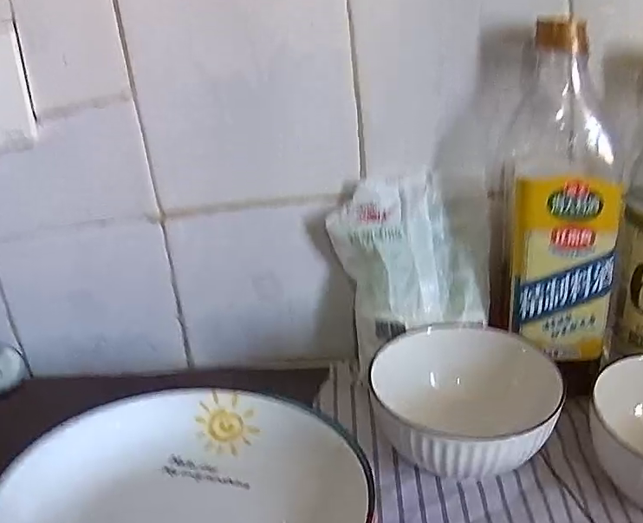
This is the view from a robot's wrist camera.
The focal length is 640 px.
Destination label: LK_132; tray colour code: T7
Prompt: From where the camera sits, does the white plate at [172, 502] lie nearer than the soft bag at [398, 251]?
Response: yep

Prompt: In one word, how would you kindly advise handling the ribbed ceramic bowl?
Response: Gently

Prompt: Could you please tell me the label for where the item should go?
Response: The label is LK_132.

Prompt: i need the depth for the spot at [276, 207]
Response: 467 millimetres

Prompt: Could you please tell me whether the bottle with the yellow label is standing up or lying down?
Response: The bottle is standing upright.

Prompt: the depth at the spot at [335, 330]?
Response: 504 millimetres

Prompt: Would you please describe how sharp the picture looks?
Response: The picture is a little soft and blurry, with fine details hard to make out.

